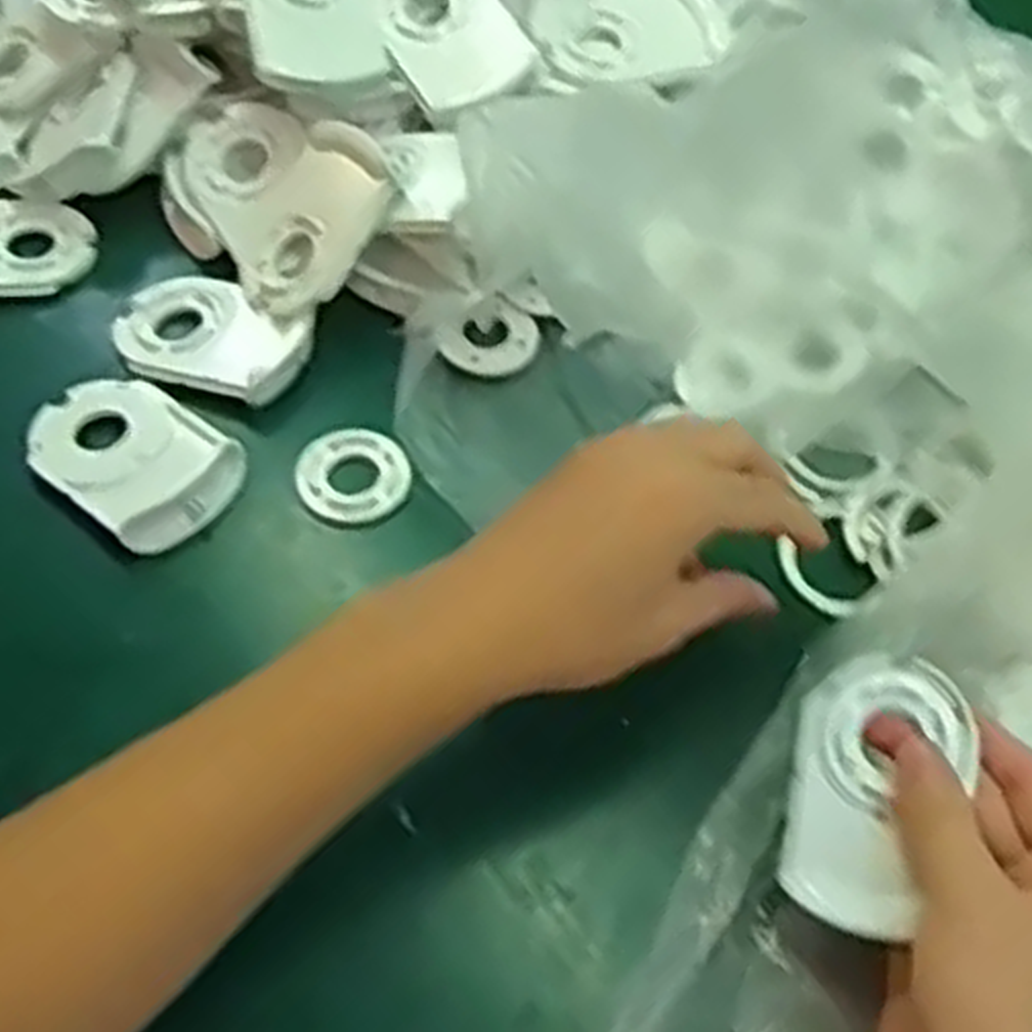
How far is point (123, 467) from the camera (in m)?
0.52
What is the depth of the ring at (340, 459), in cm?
54.0
